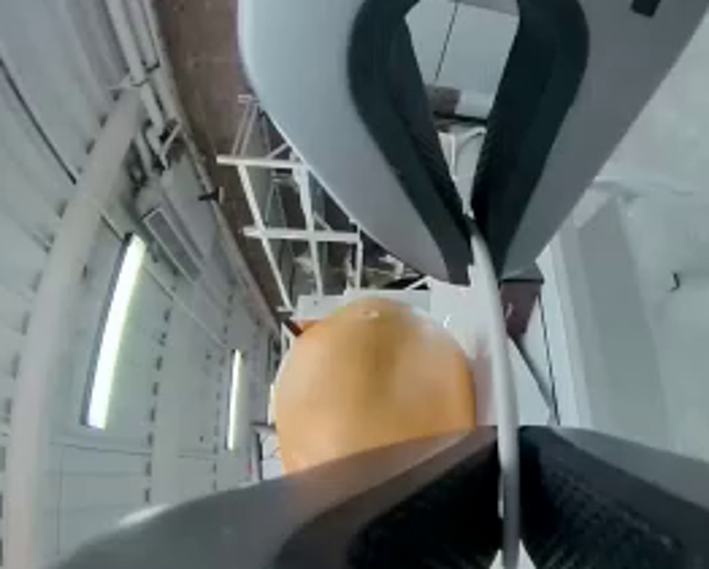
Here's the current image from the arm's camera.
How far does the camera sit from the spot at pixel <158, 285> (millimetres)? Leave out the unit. 3776
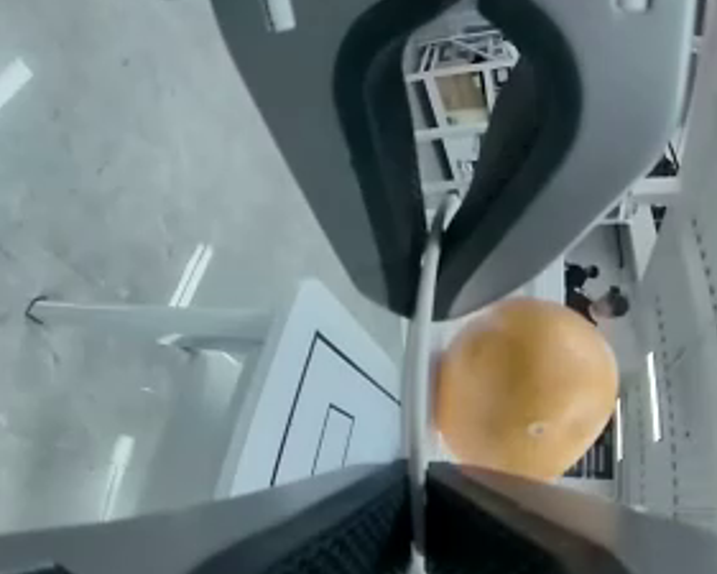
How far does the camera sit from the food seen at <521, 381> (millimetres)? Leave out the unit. 106
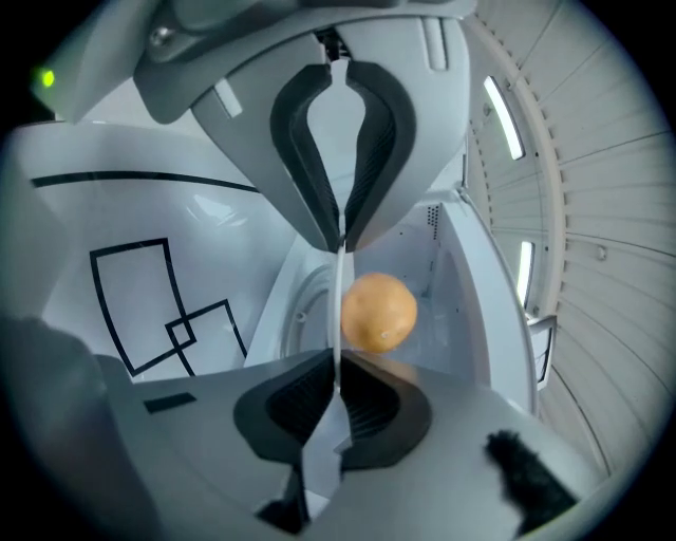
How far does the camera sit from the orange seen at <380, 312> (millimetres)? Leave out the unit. 124
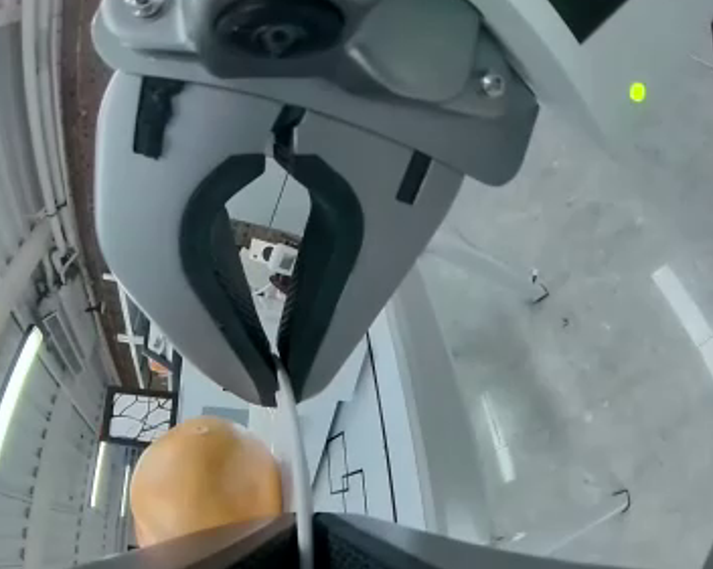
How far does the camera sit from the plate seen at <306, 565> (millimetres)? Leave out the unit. 59
